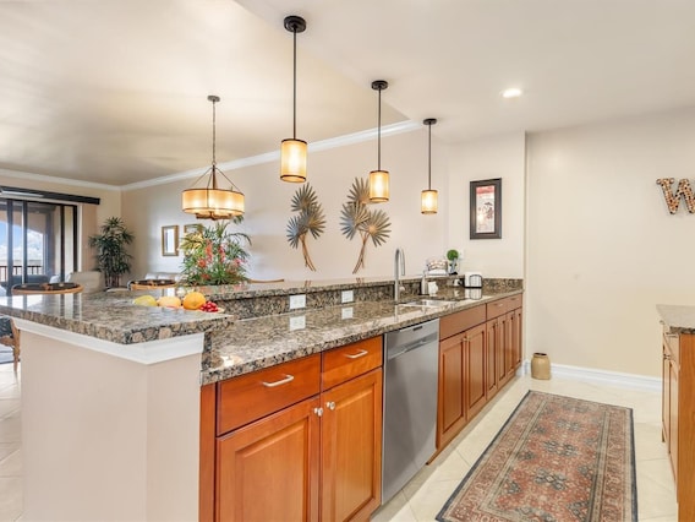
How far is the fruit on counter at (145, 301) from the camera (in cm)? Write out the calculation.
Endpoints: (133, 300), (157, 302)
True size ~ 9.1 cm
Apparent size = sqrt((157 - 133)**2 + (302 - 300)**2) = 24 px
Focal length ~ 370 px
Depth = focal length * true size / apparent size = 370 * 9.1 / 24 = 140.3 cm
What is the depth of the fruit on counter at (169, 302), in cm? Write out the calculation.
Endpoints: (156, 302), (181, 302)
True size ~ 9.4 cm
Apparent size = 181 - 156 = 25 px
Depth = focal length * true size / apparent size = 370 * 9.4 / 25 = 139.1 cm
